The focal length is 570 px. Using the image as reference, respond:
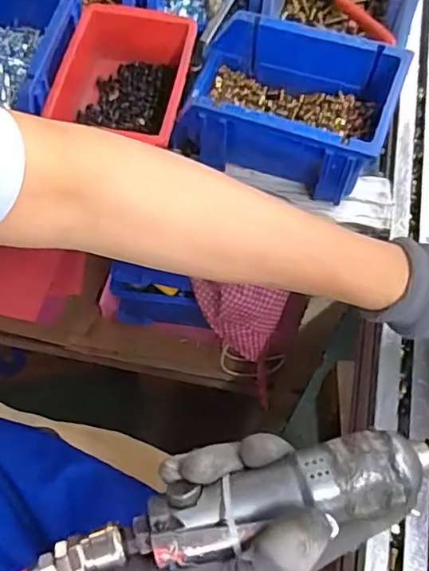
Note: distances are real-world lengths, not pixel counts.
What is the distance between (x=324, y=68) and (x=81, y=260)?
46.4 centimetres

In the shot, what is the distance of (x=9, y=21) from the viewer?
518 mm

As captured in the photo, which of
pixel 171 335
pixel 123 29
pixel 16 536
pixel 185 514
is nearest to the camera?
pixel 185 514

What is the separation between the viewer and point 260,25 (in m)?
0.466

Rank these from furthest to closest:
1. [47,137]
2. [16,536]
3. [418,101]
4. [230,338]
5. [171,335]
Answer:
1. [171,335]
2. [230,338]
3. [418,101]
4. [16,536]
5. [47,137]

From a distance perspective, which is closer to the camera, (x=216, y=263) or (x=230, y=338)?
(x=216, y=263)

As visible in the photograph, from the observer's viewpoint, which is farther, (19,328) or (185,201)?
(19,328)

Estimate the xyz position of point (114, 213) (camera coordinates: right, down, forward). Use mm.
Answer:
(-57, -41, 323)

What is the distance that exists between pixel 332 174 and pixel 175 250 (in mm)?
159

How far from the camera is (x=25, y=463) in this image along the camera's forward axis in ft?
1.419

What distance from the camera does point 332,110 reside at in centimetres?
48.4

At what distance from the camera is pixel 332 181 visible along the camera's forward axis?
44.1 cm

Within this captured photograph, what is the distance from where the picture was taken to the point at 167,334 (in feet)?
2.606

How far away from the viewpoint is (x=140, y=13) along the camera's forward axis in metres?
0.500

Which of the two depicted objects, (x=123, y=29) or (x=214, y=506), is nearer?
(x=214, y=506)

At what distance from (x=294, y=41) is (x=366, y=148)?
0.121m

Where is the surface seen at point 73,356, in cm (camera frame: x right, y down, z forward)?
(-20.2, 10.2, 80.3)

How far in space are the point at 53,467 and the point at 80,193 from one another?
0.237 m

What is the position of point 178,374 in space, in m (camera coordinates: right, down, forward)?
(-0.052, 0.126, 0.797)

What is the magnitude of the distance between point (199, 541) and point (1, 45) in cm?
45.9

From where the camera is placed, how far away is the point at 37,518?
1.325 ft

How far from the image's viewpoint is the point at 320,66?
1.551ft

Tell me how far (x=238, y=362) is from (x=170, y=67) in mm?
408
